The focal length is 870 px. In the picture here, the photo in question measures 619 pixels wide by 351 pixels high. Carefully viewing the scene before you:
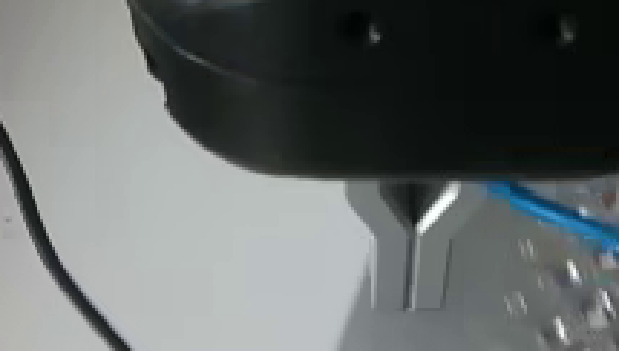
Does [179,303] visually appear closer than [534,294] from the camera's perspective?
No

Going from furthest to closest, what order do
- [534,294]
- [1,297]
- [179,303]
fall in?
[1,297], [179,303], [534,294]

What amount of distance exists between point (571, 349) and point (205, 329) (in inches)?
37.57

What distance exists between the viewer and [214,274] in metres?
1.21

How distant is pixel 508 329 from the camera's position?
0.24 m

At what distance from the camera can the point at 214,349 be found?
3.708 ft

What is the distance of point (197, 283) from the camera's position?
1206mm

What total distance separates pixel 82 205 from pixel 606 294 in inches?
47.94

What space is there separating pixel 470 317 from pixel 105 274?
107.8 centimetres

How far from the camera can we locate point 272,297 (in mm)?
1154

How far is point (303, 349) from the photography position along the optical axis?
43.01 inches

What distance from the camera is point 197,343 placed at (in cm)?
114.4

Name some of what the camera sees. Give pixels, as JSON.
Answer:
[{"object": "thin black wire", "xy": [56, 260]}]

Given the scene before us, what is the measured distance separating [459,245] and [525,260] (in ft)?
0.07

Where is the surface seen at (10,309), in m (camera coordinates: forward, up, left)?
(1.265, -0.193, 0.428)

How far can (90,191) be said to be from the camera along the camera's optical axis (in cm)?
139.7

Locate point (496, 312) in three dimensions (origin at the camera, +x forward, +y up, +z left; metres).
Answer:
(0.250, -0.040, -0.054)

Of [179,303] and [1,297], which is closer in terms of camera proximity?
[179,303]
